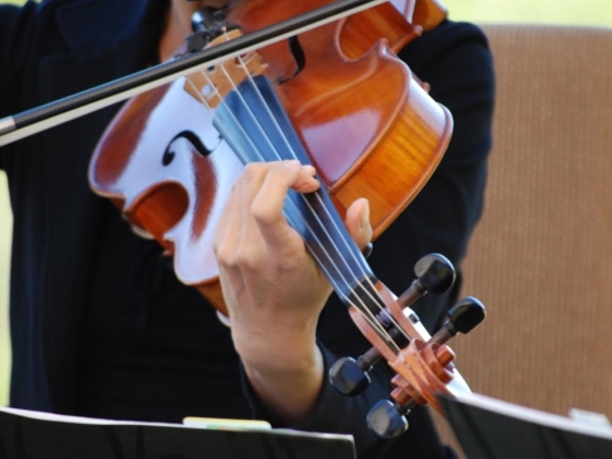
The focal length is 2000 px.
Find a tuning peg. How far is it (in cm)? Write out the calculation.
Pixel: (429, 279)
Edges: (399, 304), (449, 261)
Span in pixels = √((449 - 399)² + (304 - 261)²) = 66 px
Actual span ≈ 4.5 cm
Distance = focal length × actual span / span in pixels = 2000 × 4.5 / 66 = 136.4 cm
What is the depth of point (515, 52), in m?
1.965
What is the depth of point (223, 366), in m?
1.748
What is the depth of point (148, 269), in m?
1.755
